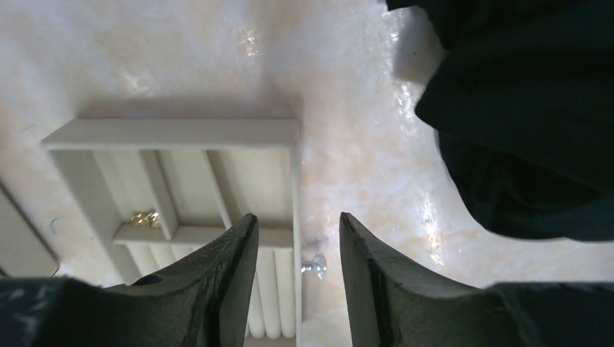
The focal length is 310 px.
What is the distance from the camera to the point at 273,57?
0.160m

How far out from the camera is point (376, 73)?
16.4cm

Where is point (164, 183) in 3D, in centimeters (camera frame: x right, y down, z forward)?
(-9.6, 0.6, 20.9)

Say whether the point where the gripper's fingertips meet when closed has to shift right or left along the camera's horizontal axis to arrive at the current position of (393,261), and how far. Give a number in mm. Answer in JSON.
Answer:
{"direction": "right", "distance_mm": 28}

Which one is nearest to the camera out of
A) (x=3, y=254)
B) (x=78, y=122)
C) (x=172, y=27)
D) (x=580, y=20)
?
(x=580, y=20)

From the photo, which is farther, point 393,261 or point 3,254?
point 3,254

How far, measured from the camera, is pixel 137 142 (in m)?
0.163

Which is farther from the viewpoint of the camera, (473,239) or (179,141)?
(473,239)

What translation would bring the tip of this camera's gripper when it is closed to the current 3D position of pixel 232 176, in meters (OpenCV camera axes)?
(-0.045, -0.020, 0.057)

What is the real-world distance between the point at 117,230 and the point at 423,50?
0.227 m

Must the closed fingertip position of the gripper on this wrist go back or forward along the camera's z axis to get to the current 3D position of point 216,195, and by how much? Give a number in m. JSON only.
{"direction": "forward", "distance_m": 0.046}

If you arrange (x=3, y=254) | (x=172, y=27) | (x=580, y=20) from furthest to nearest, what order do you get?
(x=3, y=254) > (x=172, y=27) > (x=580, y=20)

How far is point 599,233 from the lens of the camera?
6.33 inches

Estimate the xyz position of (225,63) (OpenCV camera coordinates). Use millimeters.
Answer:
(-42, -58, 162)

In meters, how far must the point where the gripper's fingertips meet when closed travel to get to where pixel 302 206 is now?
0.071

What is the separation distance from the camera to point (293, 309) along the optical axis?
271mm

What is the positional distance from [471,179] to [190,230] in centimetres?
19.0

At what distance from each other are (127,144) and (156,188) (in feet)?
0.156

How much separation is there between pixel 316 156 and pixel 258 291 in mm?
145

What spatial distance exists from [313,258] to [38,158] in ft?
0.664

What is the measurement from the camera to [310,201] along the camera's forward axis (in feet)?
0.714

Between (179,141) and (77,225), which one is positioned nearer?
(179,141)

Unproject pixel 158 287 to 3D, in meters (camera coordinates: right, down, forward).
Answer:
(-0.030, 0.023, 0.063)

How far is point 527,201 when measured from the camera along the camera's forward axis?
153 mm

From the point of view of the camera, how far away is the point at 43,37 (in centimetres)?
15.4

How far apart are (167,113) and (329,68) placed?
9.5 centimetres

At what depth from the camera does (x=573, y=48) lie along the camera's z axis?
0.348 ft
